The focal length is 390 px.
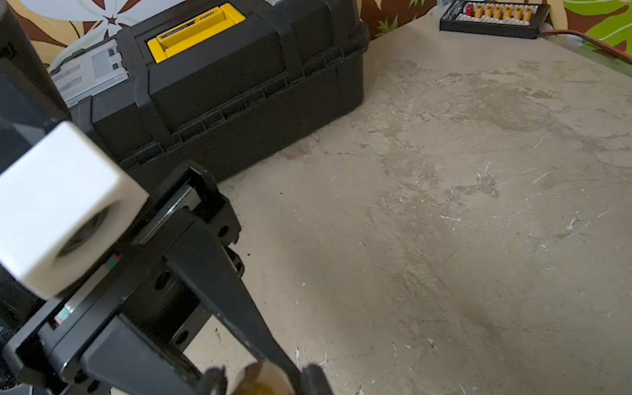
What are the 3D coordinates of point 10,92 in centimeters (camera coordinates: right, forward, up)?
(-7.2, 8.0, 2.3)

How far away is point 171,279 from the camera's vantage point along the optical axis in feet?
0.522

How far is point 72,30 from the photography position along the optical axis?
50.3cm

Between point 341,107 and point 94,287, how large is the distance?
0.476m

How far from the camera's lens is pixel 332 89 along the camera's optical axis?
1.776 ft

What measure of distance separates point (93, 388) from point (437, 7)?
846 millimetres

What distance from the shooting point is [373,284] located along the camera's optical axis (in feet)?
1.379

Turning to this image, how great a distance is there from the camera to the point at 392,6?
0.753 m

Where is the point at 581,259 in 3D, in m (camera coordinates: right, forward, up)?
(0.241, 0.408, -0.051)

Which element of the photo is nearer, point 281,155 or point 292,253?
point 292,253

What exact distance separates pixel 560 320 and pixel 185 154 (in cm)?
41.1

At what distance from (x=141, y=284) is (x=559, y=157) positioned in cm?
48.5

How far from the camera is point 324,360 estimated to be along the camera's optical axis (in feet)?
1.250

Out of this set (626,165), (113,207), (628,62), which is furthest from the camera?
(628,62)

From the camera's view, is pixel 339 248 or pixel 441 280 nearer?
pixel 441 280

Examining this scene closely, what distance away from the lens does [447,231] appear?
0.447 meters

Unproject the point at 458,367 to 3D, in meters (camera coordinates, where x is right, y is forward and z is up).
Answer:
(0.116, 0.365, -0.133)

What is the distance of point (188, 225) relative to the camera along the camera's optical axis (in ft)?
0.507

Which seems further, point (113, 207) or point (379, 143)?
point (379, 143)

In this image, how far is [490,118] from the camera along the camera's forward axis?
1.776 ft

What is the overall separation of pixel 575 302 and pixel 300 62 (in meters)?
0.358

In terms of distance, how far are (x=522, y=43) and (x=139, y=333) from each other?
2.204 ft

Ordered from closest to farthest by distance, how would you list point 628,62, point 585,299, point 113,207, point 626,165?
point 113,207 → point 585,299 → point 626,165 → point 628,62
